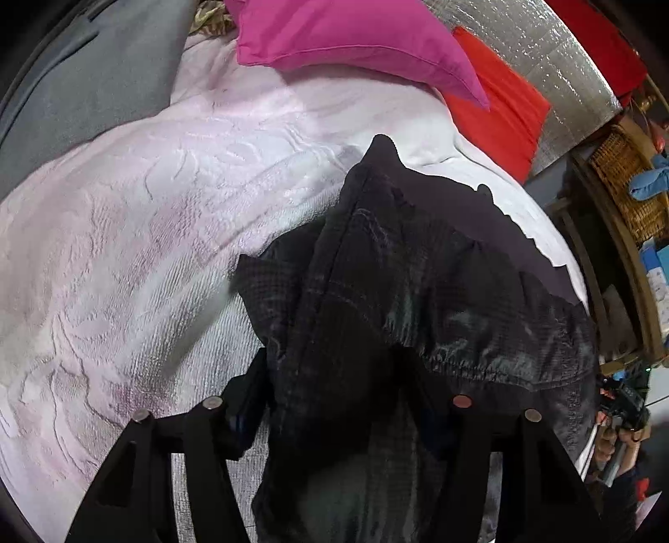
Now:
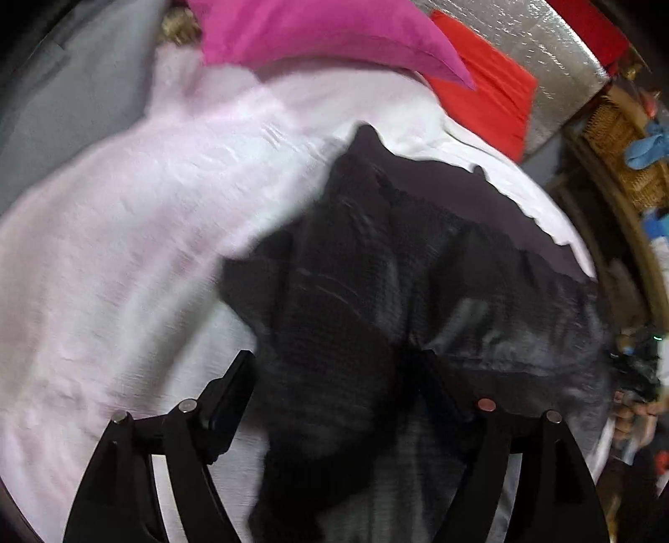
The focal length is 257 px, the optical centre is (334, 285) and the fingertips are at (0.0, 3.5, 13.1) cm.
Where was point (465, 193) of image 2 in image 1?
[469, 210]
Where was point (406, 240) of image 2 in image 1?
[416, 252]
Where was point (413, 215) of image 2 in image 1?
[423, 229]
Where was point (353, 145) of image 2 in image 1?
[369, 155]
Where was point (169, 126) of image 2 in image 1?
[192, 116]
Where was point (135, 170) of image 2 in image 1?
[156, 155]
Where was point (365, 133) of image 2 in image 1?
[383, 145]
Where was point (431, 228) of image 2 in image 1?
[438, 242]
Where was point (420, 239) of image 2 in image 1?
[428, 252]
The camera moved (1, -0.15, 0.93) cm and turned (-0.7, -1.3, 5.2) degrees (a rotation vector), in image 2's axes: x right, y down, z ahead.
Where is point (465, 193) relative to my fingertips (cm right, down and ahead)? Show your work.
In image 1: (469, 210)
Lens distortion: too large to triangulate
Estimated depth: about 21.3 cm
Right of the camera: about 12.6 cm
Down from the camera: about -8.9 cm
Offset = (right, down, depth) - fingertips = (12.6, -8.9, 21.3) - (0.0, 3.5, 13.1) = (12.6, -12.4, 8.2) cm
Is that point where the fingertips would close? no
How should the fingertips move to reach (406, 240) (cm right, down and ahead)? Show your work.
In image 1: (416, 252)
Lens distortion: small
Without the rotation = (416, 252) rotated by (0.7, 1.3, -5.2) degrees = (419, 241)
Parallax in x = 419 - 406 = 13 px
Pixels from centre = 419 - 334 = 85 px
Depth = (focal length * move right - pixels from centre * move ahead) / parallax = (257 * 1 - 85 * 0.93) / 13 = (257 - 79.05) / 13 = 177.95 / 13 = 13.7 cm
Right of the camera: about 4.0 cm
Down from the camera: about -2.5 cm
Offset = (right, down, depth) - fingertips = (4.0, -2.5, 13.7) - (0.0, 3.5, 13.1) = (4.0, -6.0, 0.6) cm
Is that point where the fingertips would close? no
